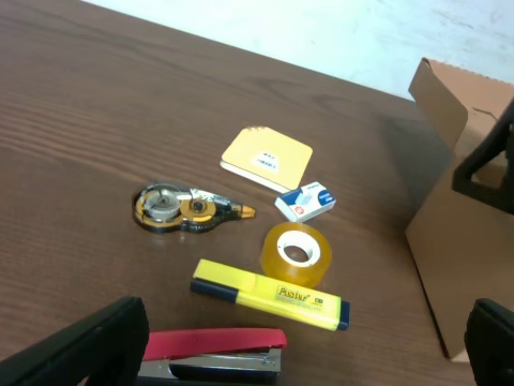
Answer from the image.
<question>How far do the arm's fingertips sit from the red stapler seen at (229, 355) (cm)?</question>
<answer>Around 13.8 cm</answer>
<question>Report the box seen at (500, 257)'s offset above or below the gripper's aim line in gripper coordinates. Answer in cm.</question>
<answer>6.3 cm down</answer>
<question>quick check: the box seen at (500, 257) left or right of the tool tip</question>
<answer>Right</answer>
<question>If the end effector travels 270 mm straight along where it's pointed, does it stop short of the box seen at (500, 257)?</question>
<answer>No</answer>
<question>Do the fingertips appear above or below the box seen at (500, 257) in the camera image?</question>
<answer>Below</answer>
